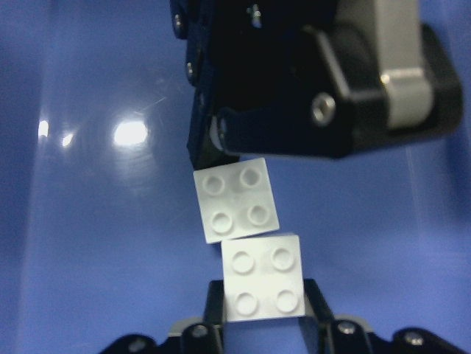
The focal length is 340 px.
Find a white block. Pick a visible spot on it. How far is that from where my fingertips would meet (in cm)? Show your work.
Where the fingertips would meet: pixel (262, 300), depth ≈ 16.0 cm
White block: pixel (236, 202), depth ≈ 14.5 cm
Forward = object depth − fingertip depth = 14.5 − 16.0 = -1.5 cm
Right of the fingertips ≈ -1.2 cm
Down from the fingertips ≈ -4.7 cm
Total distance = √(forward² + right² + down²) = √((-1.5)² + (-1.2)² + (-4.7)²) = 5.1 cm
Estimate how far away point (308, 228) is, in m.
0.162
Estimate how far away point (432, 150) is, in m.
0.170
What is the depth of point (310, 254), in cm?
16.0
